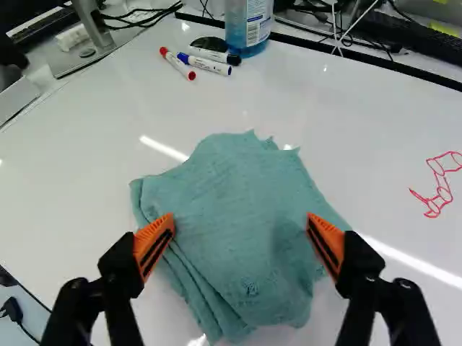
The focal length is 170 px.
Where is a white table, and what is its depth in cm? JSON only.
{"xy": [360, 136], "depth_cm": 27.0}
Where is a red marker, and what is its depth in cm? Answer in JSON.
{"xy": [178, 63], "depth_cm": 34.3}
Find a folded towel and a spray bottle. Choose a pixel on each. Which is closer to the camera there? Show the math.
Folded towel: pixel (246, 209), depth ≈ 16.4 cm
Spray bottle: pixel (247, 25), depth ≈ 32.4 cm
Comparison: 16.4 < 32.4
Closer: folded towel
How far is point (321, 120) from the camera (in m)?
0.286
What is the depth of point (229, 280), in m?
0.137
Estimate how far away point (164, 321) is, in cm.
15.4
